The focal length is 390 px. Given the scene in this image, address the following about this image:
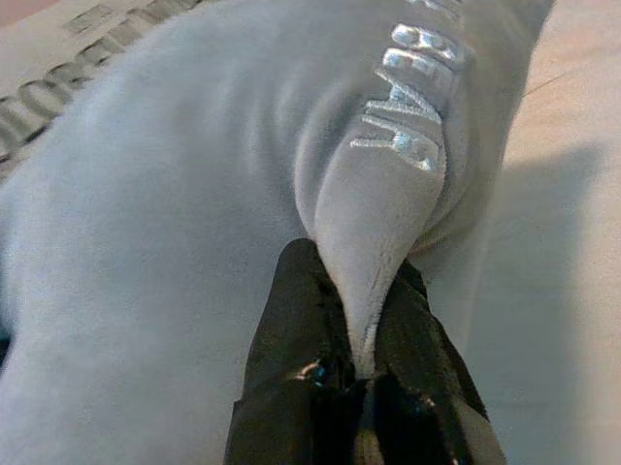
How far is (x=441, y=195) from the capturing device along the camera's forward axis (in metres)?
0.091

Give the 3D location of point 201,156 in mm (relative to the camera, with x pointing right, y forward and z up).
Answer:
(-33, 117, 22)

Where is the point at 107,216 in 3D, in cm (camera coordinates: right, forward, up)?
(-5.8, 11.2, 0.4)

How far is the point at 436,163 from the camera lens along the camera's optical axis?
0.090m

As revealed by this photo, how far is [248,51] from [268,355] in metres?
0.109

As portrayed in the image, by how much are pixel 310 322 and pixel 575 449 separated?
20.7 cm

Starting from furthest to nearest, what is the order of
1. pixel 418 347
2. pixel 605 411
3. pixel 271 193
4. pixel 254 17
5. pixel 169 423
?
pixel 605 411 > pixel 254 17 > pixel 271 193 > pixel 169 423 > pixel 418 347

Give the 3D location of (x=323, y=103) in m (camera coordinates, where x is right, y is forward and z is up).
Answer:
(0.003, 0.108, 0.035)

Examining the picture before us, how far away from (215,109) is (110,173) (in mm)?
37

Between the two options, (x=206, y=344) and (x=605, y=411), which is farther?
(x=605, y=411)

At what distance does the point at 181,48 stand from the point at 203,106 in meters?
0.031

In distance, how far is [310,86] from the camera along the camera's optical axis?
116mm

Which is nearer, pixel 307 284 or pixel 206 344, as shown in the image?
pixel 307 284

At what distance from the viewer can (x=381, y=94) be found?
0.342ft

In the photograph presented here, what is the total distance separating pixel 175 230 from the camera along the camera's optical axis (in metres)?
0.108

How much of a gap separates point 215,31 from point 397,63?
7.1cm

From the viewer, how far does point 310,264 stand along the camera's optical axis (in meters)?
0.074

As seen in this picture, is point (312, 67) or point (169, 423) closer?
point (169, 423)

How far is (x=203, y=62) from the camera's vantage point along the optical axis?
0.447ft

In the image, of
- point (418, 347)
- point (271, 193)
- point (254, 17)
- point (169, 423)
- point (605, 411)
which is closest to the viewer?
point (418, 347)

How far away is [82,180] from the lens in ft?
0.392

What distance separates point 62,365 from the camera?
0.099 meters

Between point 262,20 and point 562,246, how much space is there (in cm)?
24.4
